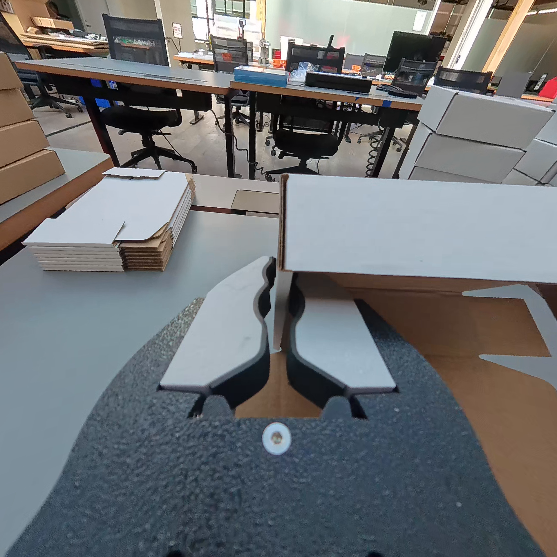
| point column 222, row 287 depth (from camera) | 0.3 feet |
| point column 42, row 111 depth (from camera) | 11.1 feet |
| point column 11, row 285 depth (from camera) | 1.0 feet |
| point column 2, row 44 depth (from camera) | 8.8 feet |
| point column 401, row 361 depth (from camera) | 0.2 feet |
| point column 76, row 9 depth (from camera) | 15.8 feet |
| estimated depth of point column 201, row 104 | 4.7 feet |
